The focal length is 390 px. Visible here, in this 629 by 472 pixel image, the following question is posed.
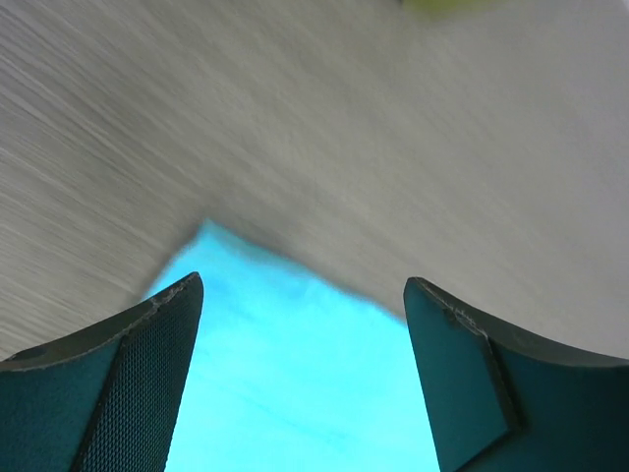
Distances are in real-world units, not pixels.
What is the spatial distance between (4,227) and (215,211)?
0.108 m

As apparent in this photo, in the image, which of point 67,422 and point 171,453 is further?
point 171,453

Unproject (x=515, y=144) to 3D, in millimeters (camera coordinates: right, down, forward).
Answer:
(178, -84, 341)

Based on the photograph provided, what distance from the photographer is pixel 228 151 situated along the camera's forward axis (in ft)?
0.789

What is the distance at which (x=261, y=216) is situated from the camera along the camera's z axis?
9.86 inches

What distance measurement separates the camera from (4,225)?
7.72 inches

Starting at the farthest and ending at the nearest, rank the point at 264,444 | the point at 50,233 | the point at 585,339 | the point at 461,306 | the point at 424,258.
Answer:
the point at 585,339 > the point at 424,258 > the point at 264,444 > the point at 50,233 > the point at 461,306

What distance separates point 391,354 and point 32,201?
0.825 ft

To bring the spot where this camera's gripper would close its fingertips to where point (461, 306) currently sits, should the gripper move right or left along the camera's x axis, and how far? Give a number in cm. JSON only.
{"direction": "right", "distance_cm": 4.6}

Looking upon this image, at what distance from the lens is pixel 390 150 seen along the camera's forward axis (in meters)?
0.288

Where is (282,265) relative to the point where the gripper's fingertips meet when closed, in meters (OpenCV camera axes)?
(-0.018, 0.000, 0.108)

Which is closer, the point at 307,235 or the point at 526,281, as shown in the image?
the point at 307,235

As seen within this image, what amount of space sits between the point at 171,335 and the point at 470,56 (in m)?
0.320

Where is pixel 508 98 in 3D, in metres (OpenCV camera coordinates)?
(0.169, -0.122, 0.335)

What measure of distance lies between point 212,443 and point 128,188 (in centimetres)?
16.6

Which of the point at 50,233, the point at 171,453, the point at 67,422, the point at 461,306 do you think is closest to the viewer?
the point at 67,422

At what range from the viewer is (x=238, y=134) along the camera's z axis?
243 mm

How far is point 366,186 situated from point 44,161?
0.196 metres

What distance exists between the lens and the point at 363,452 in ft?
0.944

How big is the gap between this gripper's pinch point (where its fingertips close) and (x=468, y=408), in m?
0.073

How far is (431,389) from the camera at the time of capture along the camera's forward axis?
4.75 inches

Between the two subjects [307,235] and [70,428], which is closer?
[70,428]

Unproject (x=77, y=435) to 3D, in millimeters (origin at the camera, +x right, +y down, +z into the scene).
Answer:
(-42, 35, 68)

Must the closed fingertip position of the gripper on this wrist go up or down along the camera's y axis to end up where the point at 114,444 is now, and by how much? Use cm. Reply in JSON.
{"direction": "down", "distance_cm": 2.6}

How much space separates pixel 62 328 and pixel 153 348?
0.472 feet

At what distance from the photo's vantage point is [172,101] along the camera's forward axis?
226 millimetres

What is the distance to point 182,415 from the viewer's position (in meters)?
0.234
